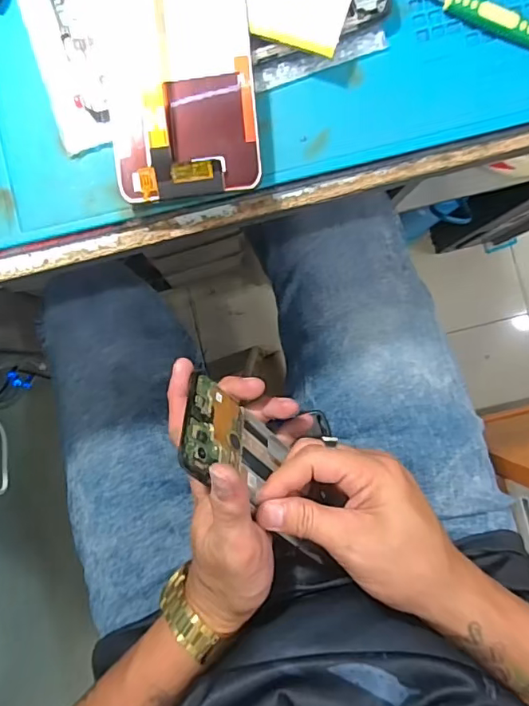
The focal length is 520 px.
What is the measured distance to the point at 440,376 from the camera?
1.394 ft

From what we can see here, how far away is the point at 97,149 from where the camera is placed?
0.27 m

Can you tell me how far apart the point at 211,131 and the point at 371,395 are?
24.1 centimetres

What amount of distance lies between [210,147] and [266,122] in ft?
0.12

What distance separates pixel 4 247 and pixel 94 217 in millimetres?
51

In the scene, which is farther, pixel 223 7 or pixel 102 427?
pixel 102 427

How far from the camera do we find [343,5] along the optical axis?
25.5 centimetres

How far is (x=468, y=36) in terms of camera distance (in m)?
0.28

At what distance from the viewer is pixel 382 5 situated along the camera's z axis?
261mm

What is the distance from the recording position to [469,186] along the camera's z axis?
582 millimetres

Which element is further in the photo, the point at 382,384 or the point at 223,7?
the point at 382,384

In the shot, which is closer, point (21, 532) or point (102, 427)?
point (102, 427)

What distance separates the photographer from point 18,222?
0.27 metres

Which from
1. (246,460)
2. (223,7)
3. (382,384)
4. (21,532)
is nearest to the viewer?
(223,7)

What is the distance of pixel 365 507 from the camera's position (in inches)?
12.11

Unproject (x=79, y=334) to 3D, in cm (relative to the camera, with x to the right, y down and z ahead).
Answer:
(-18.0, -1.8, 49.3)

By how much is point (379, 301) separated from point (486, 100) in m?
0.18

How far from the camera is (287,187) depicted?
27.6cm

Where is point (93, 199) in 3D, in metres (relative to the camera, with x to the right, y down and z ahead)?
(-0.090, -0.080, 0.268)

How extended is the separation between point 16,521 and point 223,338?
0.47m

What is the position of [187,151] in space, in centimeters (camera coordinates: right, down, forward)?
(-3.8, -9.9, 25.4)

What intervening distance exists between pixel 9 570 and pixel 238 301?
56.6 cm

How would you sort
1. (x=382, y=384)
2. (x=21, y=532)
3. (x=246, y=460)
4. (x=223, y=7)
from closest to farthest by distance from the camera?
1. (x=223, y=7)
2. (x=246, y=460)
3. (x=382, y=384)
4. (x=21, y=532)
